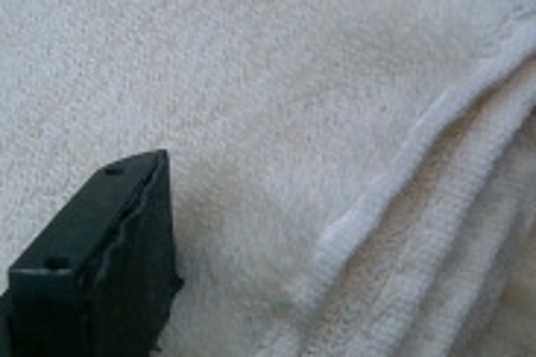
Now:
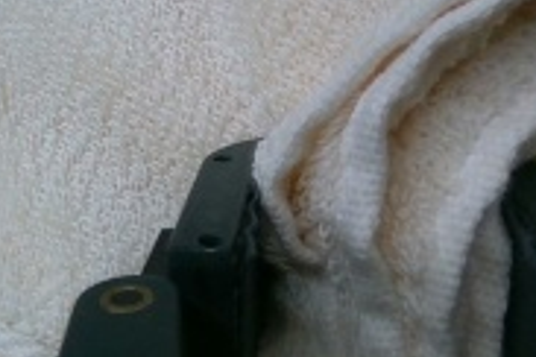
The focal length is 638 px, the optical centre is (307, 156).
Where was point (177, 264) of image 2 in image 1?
on the gripper
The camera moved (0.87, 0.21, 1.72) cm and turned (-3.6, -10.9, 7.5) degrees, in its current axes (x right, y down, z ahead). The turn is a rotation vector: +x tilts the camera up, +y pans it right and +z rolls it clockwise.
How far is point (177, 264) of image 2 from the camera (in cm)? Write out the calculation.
Same point in image 1: it moves with the camera, so can't triangulate
Depth ≈ 7.0 cm
